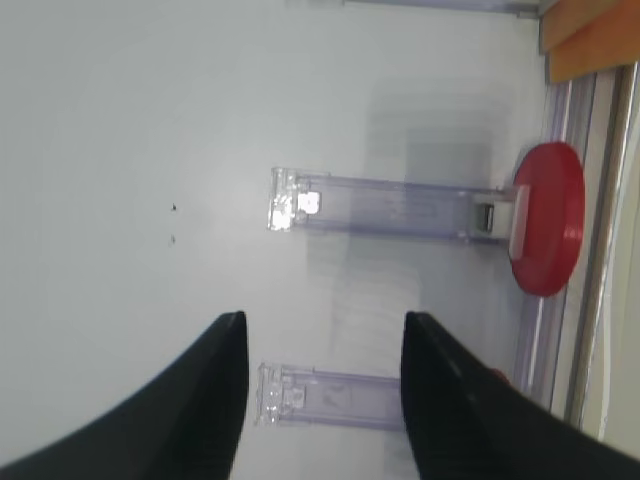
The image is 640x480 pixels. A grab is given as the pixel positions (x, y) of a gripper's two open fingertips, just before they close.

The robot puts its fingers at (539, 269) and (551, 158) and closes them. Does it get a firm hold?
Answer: No

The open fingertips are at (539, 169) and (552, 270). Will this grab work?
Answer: No

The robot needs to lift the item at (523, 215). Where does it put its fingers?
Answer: [[488, 175], [604, 220]]

